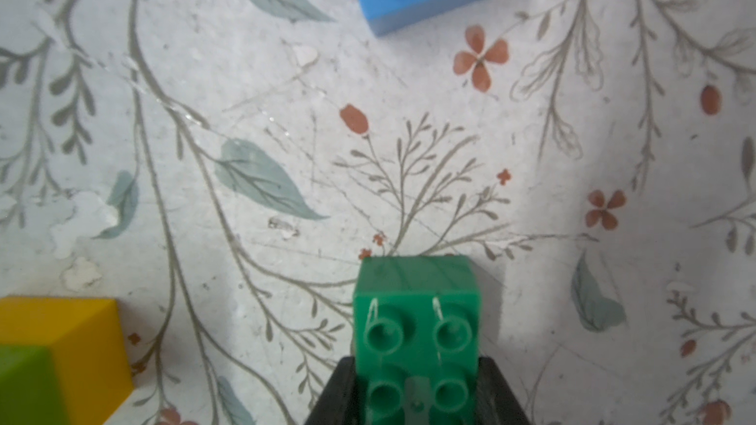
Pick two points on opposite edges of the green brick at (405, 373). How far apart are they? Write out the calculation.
Real span ≈ 3.0 cm
Edges: (356, 373), (477, 373)
Apparent span = 477 − 356 = 121 px
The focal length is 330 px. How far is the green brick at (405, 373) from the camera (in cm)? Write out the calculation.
Depth = focal length × real span ÷ apparent span = 330 × 3.0 ÷ 121 = 8.2 cm
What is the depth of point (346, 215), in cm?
9.4
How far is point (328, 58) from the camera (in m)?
0.084
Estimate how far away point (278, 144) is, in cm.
8.9
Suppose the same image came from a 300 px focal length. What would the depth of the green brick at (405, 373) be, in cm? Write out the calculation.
Depth = focal length × real span ÷ apparent span = 300 × 3.0 ÷ 121 = 7.4 cm
